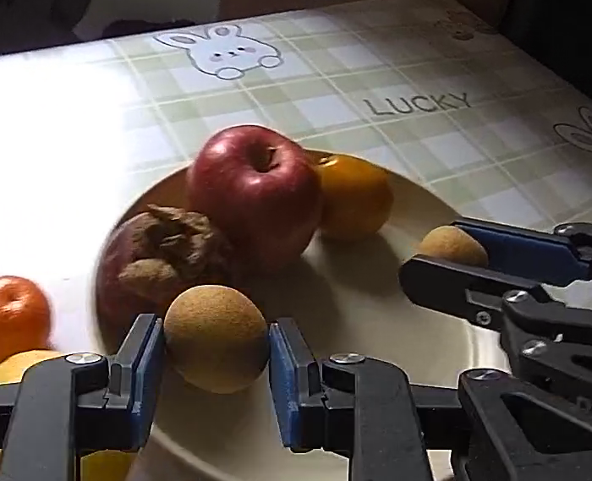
The camera is separated from the plate located at (359, 329) by 28 cm.
The camera is separated from the spot at pixel (315, 56) by 46 cm.
The camera is separated from the apple located at (254, 194) by 26 cm.
